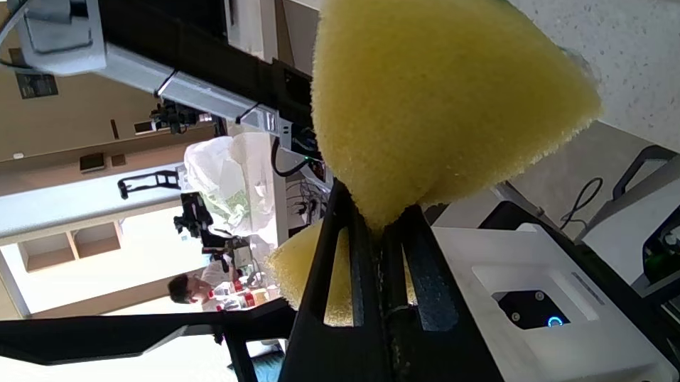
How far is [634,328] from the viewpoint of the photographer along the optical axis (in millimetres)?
421

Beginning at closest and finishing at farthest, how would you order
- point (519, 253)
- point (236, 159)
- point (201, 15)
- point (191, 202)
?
point (519, 253), point (201, 15), point (236, 159), point (191, 202)

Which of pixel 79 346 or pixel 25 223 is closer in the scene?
pixel 79 346

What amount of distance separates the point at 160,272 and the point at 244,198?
2.83 m

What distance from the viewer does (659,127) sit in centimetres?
34.6

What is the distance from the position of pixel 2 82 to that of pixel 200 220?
1.57 meters

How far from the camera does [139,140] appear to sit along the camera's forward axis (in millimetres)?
3254

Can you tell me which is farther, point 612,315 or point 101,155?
point 101,155

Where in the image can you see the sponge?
(439, 79)

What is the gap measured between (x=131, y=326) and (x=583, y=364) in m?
0.30

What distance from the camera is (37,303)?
12.042 feet

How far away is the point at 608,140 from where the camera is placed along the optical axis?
4.357 ft

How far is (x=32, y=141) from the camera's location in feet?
9.70

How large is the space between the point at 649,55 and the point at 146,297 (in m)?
4.15

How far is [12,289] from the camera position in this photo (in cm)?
324.8

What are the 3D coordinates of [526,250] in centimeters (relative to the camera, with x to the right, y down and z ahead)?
(17.7, 5.6, 43.6)

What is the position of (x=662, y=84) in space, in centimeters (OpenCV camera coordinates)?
(23.4, -7.7, 33.8)

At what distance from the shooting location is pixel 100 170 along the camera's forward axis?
10.404 ft
